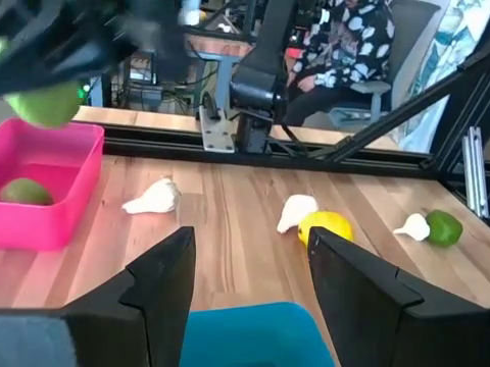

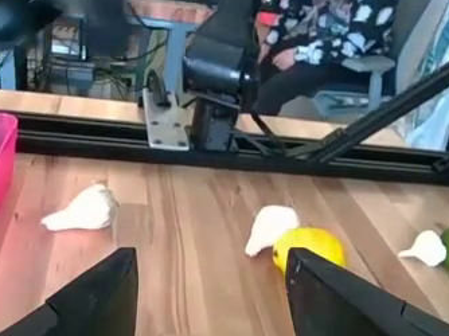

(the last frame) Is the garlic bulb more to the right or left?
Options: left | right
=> left
